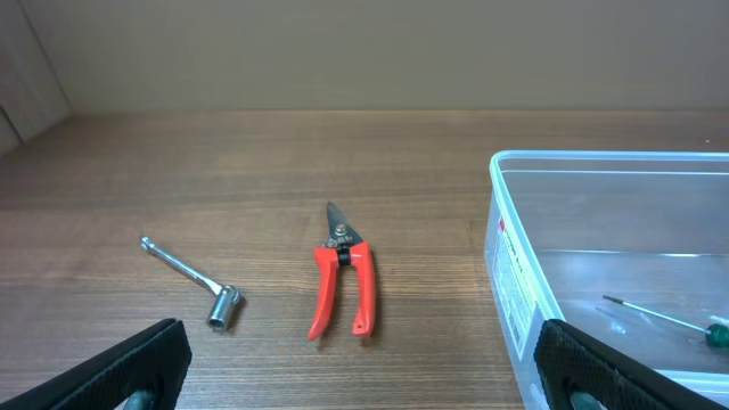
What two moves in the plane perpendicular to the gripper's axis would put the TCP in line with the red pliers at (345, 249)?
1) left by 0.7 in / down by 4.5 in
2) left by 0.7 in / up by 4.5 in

1) left by 0.7 in / down by 4.5 in

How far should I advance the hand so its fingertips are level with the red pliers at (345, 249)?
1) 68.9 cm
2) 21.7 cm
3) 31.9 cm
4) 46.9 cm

2) 21.7 cm

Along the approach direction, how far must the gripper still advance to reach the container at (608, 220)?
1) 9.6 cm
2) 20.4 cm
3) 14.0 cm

2) 20.4 cm

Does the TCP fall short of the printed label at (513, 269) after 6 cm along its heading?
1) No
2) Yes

2) Yes

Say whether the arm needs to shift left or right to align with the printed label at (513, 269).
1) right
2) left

1) right

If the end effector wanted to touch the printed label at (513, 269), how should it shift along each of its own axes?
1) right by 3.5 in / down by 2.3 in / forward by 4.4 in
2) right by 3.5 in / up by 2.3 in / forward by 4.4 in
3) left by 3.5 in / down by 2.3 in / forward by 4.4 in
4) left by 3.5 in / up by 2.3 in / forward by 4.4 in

1) right by 3.5 in / down by 2.3 in / forward by 4.4 in

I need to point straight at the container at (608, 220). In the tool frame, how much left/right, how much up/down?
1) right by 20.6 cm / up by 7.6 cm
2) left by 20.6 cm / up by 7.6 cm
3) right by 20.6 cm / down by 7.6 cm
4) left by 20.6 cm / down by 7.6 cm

3) right by 20.6 cm / down by 7.6 cm

